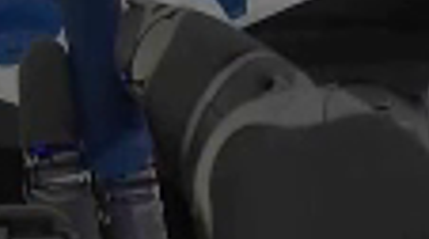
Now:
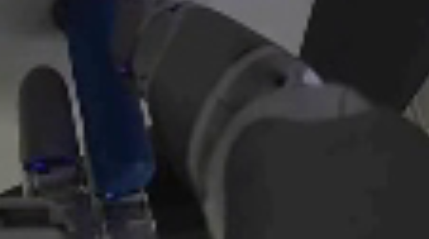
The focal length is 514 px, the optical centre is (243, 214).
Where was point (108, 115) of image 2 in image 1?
moved
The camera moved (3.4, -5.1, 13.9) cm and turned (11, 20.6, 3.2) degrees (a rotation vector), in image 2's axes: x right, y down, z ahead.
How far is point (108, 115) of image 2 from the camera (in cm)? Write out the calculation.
Match in image 1: it moved, so can't triangulate
Depth ≈ 12.7 cm
